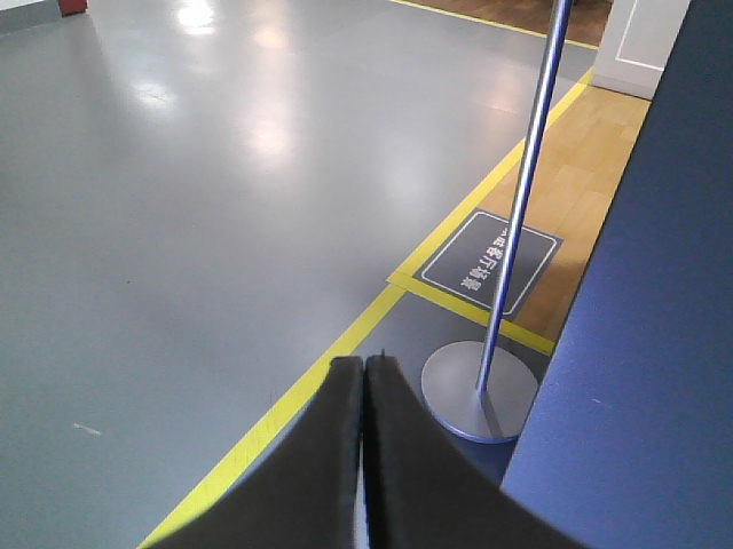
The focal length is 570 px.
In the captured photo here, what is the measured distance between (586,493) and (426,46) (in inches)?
114.81

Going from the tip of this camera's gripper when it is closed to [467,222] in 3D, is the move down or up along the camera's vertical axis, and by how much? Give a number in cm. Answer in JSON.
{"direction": "up", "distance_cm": 14.1}

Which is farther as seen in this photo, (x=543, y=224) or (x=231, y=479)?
(x=543, y=224)

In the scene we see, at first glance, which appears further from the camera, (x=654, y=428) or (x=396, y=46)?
(x=396, y=46)

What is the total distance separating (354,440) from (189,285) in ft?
5.165

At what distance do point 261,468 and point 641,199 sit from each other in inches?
19.28

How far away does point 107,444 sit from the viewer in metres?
1.187

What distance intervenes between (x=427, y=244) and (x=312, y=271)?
380 millimetres

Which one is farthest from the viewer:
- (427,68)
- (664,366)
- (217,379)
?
(427,68)

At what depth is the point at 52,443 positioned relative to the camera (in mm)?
1184

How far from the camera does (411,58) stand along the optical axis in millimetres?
3056

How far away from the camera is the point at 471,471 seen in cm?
7.5

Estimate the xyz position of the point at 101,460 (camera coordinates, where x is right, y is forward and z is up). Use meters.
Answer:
(-0.541, 1.157, -0.416)

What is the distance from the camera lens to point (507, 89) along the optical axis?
2.782 metres

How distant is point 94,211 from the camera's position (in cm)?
183.7

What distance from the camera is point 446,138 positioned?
234.5 cm

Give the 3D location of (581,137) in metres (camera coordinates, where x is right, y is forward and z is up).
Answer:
(0.903, 2.412, 0.502)

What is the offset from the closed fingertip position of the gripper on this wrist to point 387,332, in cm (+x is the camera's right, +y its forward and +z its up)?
(5.1, 134.0, -16.8)

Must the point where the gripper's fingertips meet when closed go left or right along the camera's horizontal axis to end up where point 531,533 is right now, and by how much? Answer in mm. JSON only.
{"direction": "right", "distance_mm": 17}

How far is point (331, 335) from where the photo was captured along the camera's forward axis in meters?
1.450

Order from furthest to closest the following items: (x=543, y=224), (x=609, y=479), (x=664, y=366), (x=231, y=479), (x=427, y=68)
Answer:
(x=427, y=68), (x=543, y=224), (x=231, y=479), (x=609, y=479), (x=664, y=366)

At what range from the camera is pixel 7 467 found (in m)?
1.138

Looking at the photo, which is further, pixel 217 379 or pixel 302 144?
pixel 302 144

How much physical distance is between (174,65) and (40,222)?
1.338m

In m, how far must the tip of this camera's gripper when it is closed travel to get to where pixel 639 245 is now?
0.465

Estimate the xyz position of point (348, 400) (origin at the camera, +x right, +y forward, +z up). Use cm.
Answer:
(-0.3, 9.5, -2.4)

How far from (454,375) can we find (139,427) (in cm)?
70.1
